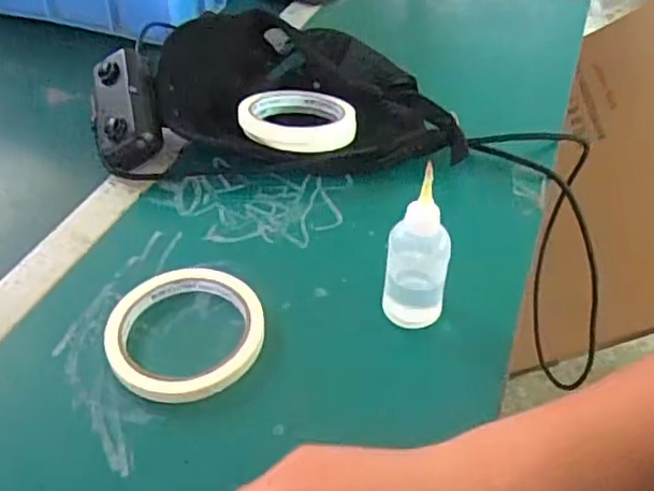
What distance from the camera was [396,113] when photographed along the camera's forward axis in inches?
23.34

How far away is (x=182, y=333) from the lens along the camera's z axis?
432 mm

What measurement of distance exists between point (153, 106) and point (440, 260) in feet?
0.93

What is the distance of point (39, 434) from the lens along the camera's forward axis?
377 millimetres

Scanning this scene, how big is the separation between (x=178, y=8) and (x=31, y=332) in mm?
455

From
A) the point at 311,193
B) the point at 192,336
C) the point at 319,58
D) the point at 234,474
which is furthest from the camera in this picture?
the point at 319,58

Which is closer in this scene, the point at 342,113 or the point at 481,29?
the point at 342,113

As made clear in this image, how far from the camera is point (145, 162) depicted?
0.55 meters

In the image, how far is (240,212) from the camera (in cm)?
50.9

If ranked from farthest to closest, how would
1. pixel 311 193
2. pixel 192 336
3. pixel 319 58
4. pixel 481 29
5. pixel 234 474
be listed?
pixel 481 29 → pixel 319 58 → pixel 311 193 → pixel 192 336 → pixel 234 474

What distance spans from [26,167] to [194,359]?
0.865 ft

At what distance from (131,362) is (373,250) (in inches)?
7.23

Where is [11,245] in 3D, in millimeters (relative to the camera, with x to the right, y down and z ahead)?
(-237, 0, 500)

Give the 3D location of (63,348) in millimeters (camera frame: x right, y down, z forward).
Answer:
(-163, 63, 417)

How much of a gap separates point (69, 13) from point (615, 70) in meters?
1.08

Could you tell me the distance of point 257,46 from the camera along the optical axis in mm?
616

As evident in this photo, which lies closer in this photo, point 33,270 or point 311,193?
point 33,270

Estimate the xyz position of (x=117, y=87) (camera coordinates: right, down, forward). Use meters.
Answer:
(-0.172, -0.130, 0.536)

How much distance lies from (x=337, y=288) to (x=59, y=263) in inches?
7.80

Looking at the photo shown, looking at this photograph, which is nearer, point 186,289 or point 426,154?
point 186,289

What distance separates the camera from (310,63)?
1.950 feet

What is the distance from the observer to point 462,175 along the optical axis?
0.53 metres

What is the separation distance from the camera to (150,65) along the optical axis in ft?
1.83
